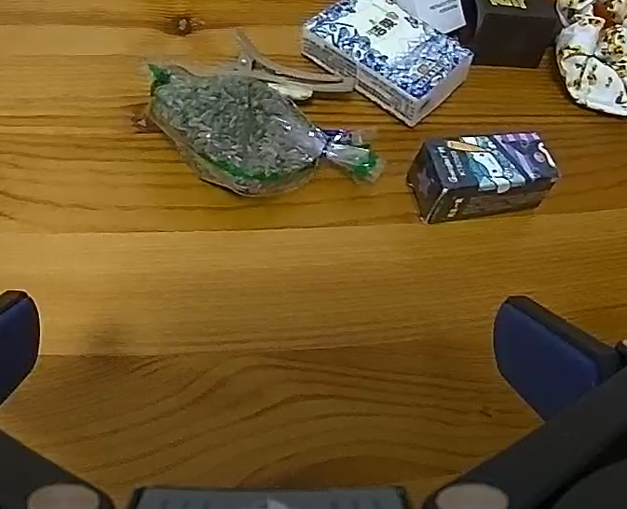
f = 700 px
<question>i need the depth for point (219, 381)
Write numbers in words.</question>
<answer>Twenty-two centimetres</answer>
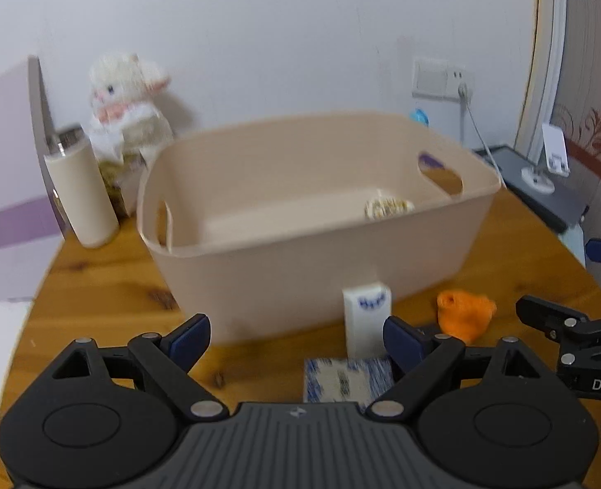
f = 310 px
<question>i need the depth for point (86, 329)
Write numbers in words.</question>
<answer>Twenty-five centimetres</answer>
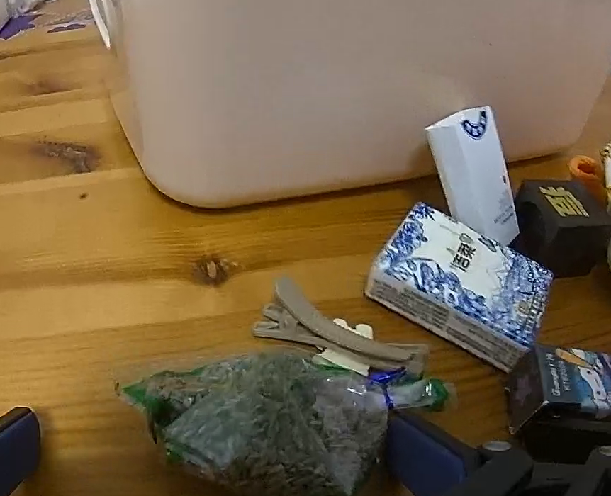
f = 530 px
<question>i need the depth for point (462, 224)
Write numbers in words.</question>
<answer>Twenty-one centimetres</answer>
